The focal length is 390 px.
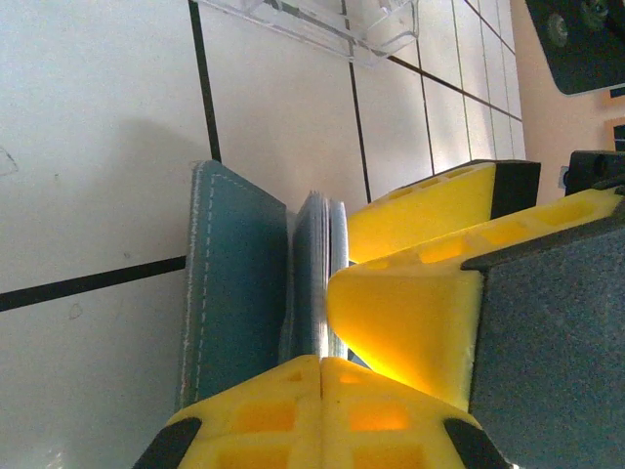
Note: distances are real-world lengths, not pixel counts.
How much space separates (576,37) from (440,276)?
9.3 cm

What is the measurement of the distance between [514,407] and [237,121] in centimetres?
12.1

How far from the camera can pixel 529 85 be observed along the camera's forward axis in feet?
2.015

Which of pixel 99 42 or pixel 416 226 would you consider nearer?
pixel 99 42

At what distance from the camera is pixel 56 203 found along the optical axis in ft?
0.309

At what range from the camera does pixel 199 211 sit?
0.089 metres

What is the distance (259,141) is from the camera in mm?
150

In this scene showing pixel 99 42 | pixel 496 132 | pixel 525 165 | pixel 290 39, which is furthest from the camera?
pixel 496 132

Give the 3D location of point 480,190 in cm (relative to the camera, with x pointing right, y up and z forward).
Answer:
(6.2, 1.7, 14.1)

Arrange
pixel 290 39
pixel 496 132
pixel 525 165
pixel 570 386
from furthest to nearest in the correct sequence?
pixel 496 132, pixel 290 39, pixel 525 165, pixel 570 386

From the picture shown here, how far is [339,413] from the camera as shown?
0.066 meters

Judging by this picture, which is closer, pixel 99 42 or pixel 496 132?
pixel 99 42

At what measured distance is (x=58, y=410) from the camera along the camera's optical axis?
3.60 inches

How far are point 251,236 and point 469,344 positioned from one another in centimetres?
6.2

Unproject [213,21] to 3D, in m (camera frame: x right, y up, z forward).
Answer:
(-0.035, 0.076, 0.136)

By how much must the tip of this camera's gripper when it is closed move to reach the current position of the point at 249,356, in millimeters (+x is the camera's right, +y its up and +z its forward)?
(-18, 3, 9)

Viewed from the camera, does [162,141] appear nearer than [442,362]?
No

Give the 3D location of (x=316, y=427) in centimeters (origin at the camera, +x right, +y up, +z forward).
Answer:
(0.1, -3.1, 6.2)

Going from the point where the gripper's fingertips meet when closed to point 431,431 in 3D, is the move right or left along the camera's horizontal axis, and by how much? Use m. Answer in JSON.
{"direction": "right", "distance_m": 0.018}

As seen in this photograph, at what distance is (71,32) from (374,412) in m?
0.116

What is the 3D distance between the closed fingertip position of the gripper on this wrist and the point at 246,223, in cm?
4.4

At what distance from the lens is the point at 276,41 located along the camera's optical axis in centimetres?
16.1

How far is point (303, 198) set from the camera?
0.168m

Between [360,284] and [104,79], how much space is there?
3.49 inches

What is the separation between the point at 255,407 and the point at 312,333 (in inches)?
1.22

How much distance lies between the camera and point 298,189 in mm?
166

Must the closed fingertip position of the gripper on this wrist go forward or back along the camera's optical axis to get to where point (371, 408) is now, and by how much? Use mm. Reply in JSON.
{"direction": "back", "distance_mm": 24}
